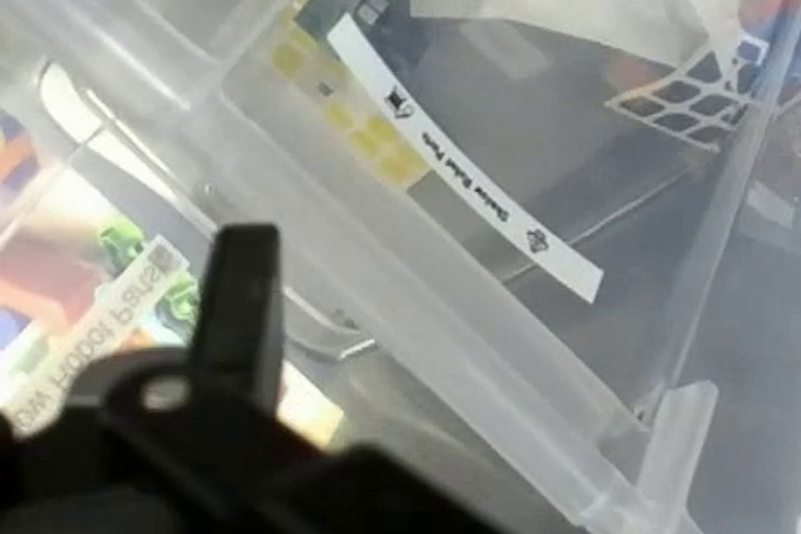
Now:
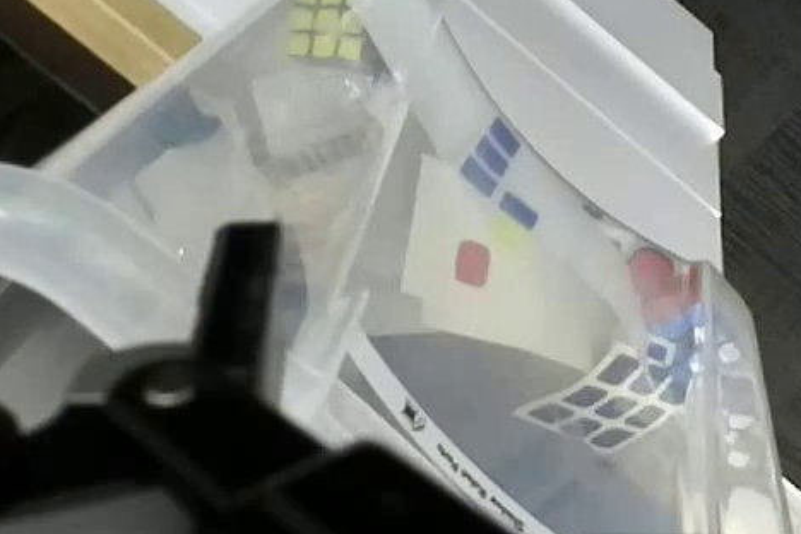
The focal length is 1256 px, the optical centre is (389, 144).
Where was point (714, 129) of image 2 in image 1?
out of view
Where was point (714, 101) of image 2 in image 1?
out of view
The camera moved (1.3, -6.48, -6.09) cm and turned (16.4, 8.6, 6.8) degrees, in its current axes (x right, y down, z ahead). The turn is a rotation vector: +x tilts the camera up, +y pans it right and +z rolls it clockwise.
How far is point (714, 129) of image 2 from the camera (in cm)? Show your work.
Match in image 1: out of view, so can't triangulate
Depth by eye ≈ 106.2 cm
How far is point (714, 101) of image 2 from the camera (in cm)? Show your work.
Match in image 1: out of view, so can't triangulate
Depth by eye ≈ 111.0 cm
